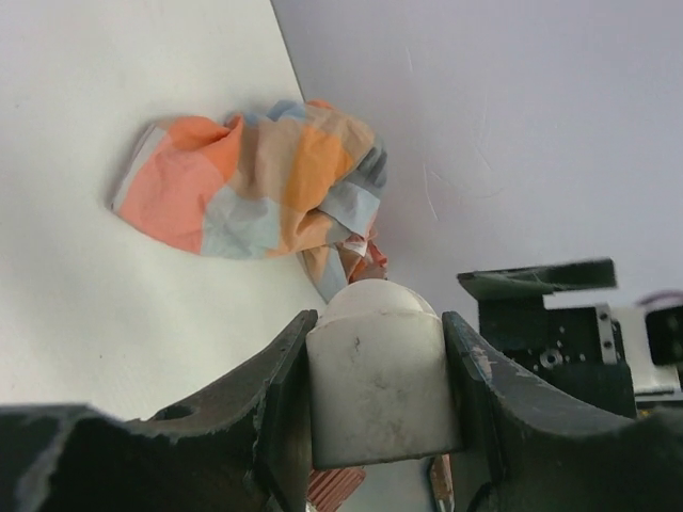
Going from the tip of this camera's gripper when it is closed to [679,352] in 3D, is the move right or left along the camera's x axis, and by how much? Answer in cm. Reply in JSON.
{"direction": "right", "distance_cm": 21.0}

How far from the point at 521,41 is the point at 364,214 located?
35.4 cm

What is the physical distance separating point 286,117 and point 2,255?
1.032 feet

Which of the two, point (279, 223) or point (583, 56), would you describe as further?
point (583, 56)

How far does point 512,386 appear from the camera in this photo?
0.272 ft

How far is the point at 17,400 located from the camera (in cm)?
34.6

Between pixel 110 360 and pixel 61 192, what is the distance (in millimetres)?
144

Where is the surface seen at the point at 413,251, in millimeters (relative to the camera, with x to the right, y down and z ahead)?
(138, -9, 870)

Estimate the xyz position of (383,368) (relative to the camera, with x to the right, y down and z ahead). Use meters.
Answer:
(0.010, 0.026, 0.104)

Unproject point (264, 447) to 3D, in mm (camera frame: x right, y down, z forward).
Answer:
(-13, 33, 81)

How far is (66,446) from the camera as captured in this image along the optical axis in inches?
1.49

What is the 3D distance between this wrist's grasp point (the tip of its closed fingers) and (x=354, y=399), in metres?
0.048

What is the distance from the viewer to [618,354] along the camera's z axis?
0.996 ft

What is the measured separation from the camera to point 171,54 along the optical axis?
524 mm

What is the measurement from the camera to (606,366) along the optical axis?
0.297 m

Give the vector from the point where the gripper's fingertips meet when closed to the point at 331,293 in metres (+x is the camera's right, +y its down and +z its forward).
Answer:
(-0.027, 0.038, 0.548)

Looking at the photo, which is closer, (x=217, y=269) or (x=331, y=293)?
(x=217, y=269)

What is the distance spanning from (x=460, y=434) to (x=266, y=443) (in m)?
0.049

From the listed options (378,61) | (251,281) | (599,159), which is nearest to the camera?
(251,281)

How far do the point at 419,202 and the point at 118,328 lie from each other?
1.803ft

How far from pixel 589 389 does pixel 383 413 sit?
0.836 feet

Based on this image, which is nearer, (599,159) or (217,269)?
(217,269)

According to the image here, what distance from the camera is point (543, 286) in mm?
300

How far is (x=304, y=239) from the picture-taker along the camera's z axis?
1.960 feet

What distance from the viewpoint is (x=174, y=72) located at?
524mm

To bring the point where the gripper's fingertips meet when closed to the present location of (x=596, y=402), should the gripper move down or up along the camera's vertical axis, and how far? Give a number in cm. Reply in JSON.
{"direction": "down", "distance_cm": 7.8}

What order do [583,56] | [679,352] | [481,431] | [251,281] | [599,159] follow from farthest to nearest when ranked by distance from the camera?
1. [599,159]
2. [583,56]
3. [251,281]
4. [679,352]
5. [481,431]
